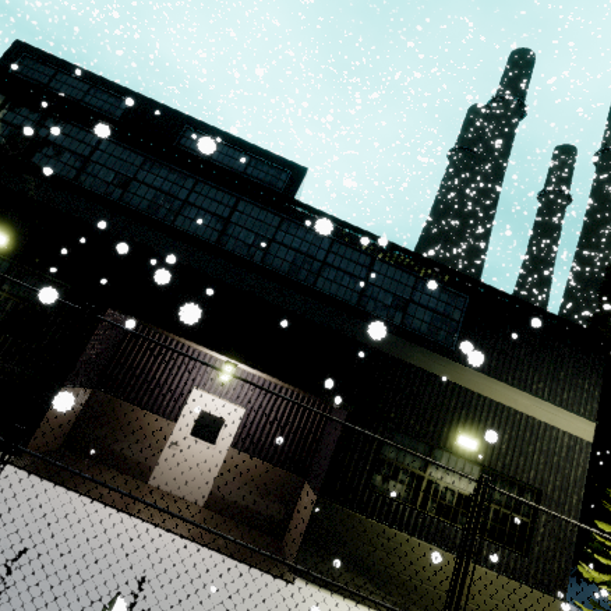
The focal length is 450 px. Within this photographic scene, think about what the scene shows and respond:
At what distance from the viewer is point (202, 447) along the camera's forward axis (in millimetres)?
12226

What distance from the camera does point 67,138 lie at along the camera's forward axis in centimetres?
1130

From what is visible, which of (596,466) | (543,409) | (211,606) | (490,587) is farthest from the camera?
(596,466)

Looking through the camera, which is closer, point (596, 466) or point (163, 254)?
point (163, 254)

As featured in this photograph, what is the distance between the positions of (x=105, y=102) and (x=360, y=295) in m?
11.1

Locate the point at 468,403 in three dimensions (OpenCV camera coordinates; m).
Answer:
(3.98, 2.32, 11.12)

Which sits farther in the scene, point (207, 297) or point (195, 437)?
point (195, 437)

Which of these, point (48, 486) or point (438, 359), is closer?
point (48, 486)

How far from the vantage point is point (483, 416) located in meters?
11.1

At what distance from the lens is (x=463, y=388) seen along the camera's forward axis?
1118 centimetres

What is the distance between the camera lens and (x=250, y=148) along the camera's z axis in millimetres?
14920

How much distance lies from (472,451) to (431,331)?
9.57 ft

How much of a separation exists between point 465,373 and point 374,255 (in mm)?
3689

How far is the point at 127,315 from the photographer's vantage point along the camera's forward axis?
10.7 metres

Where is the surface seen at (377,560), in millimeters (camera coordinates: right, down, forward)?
(1571, 5354, 10299)

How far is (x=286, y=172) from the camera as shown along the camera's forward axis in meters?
15.1

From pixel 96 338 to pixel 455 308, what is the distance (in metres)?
8.84

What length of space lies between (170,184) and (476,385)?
9251 mm

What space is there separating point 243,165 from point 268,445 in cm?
893

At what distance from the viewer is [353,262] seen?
1159 cm

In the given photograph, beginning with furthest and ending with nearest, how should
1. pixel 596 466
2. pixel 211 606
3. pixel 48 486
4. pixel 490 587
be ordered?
pixel 596 466
pixel 490 587
pixel 48 486
pixel 211 606

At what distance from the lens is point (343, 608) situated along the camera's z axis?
9.49 m

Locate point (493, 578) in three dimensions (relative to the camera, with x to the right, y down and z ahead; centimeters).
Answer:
(415, 589, 1050)
